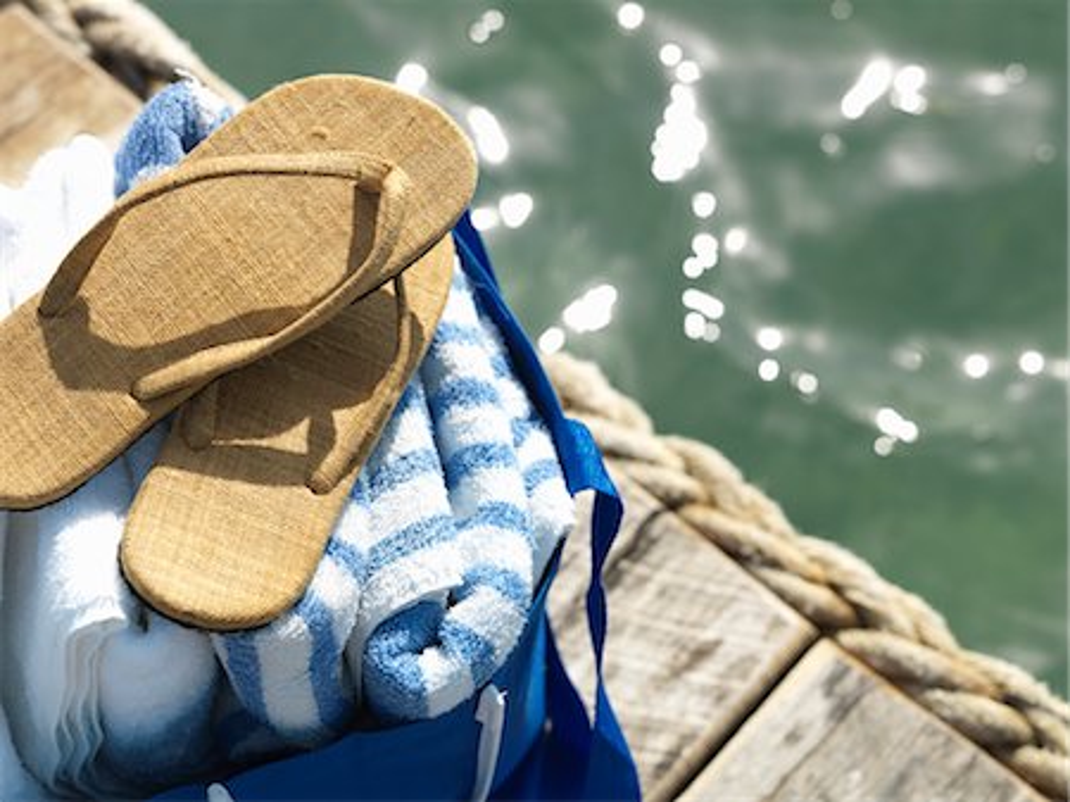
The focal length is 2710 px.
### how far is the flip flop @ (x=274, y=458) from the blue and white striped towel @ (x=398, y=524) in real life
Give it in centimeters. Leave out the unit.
7

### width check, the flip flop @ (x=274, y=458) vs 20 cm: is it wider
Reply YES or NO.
NO

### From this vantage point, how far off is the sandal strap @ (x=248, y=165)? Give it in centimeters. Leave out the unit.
126

